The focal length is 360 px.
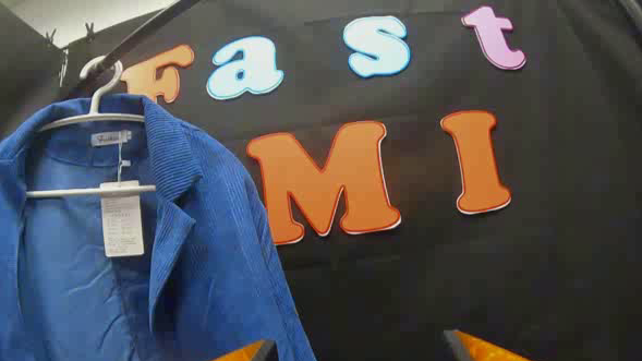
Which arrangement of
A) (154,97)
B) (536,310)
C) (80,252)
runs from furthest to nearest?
(154,97) > (536,310) > (80,252)

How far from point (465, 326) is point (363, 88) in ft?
2.689

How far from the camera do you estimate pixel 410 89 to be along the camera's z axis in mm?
980

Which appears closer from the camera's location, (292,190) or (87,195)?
(87,195)

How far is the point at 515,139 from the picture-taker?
2.953 feet

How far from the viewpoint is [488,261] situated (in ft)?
2.722

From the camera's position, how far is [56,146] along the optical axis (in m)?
0.353

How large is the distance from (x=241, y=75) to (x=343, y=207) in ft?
1.848

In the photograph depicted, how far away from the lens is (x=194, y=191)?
1.247 feet

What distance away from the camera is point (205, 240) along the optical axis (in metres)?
0.370

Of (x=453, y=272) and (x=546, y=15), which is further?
(x=546, y=15)

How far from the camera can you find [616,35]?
2.722 ft

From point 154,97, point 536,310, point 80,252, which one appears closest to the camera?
point 80,252

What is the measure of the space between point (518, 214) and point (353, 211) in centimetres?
45.9

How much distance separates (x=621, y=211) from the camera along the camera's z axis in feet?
2.561

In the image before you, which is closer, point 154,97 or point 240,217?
point 240,217

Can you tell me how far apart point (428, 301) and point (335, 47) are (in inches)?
35.70

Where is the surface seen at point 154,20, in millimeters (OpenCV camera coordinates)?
(-197, -210, 331)

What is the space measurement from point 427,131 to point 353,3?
2.063 feet

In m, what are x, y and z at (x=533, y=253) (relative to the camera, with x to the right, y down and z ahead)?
(0.581, 0.226, 0.809)

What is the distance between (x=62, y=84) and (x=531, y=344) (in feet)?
6.031

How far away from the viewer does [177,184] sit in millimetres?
358

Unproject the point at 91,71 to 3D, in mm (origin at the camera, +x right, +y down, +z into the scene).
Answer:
(-325, -174, 387)
